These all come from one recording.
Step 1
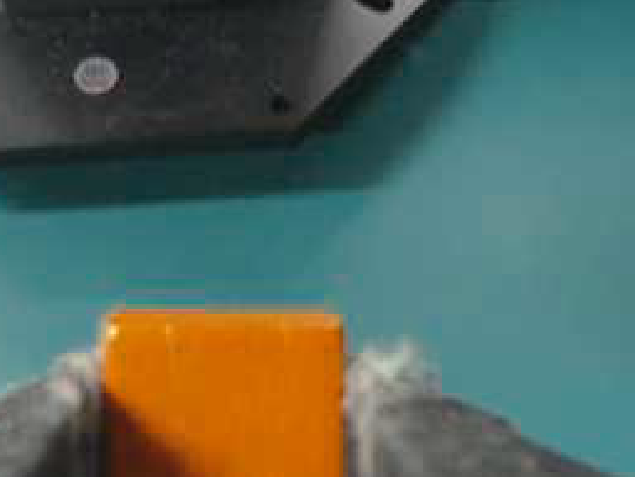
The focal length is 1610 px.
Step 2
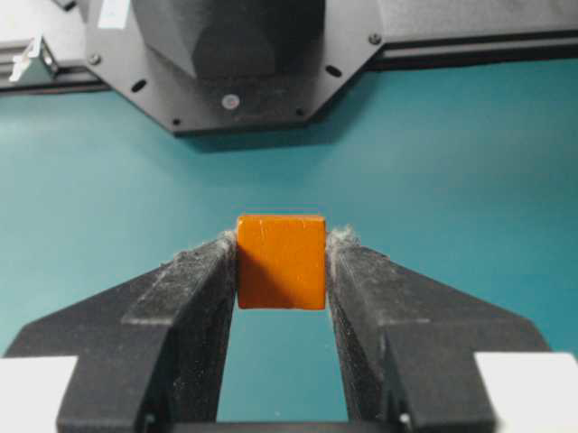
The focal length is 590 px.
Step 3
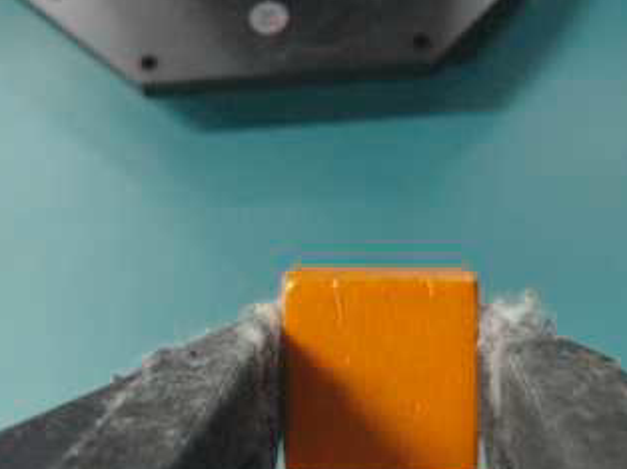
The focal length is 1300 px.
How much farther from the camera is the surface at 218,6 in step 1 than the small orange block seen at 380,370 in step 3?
230 millimeters.
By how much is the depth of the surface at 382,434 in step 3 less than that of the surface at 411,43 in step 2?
234 millimeters.
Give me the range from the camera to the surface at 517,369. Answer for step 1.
371 millimeters.
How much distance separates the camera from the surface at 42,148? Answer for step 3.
388 millimeters.
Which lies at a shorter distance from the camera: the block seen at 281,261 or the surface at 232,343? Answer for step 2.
The block seen at 281,261.
